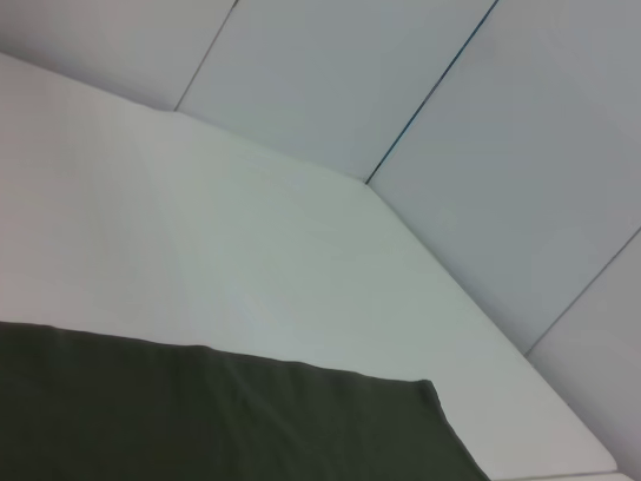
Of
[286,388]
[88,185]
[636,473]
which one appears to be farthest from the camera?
[636,473]

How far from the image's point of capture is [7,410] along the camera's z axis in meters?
0.389

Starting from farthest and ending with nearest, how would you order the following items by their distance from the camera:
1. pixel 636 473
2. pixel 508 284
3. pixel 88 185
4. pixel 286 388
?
1. pixel 508 284
2. pixel 636 473
3. pixel 88 185
4. pixel 286 388

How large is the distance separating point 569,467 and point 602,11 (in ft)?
2.027

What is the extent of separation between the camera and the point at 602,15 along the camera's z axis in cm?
101.2

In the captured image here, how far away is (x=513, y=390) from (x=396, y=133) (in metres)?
0.498

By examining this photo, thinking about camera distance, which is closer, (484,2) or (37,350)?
(37,350)

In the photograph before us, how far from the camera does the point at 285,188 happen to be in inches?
38.12

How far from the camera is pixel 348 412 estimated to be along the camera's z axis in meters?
0.587

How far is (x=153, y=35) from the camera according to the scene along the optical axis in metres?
0.859

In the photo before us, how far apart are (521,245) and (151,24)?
0.587m

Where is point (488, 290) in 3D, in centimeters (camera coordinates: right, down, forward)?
(24.7, 7.4, 106.7)

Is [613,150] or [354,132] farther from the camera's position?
[354,132]

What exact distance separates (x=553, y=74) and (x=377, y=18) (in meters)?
0.265

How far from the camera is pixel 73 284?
521 mm

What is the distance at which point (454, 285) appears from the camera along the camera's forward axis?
41.67 inches

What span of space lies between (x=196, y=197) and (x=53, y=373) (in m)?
0.364

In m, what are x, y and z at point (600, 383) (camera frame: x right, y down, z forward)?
(0.359, 0.184, 0.944)

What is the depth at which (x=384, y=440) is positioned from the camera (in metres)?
0.585

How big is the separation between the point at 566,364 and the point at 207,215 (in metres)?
0.534

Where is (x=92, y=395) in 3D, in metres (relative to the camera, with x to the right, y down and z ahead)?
(-0.139, 0.095, 0.436)

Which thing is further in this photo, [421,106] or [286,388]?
[421,106]

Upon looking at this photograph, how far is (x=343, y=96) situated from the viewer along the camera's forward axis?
1.082 m
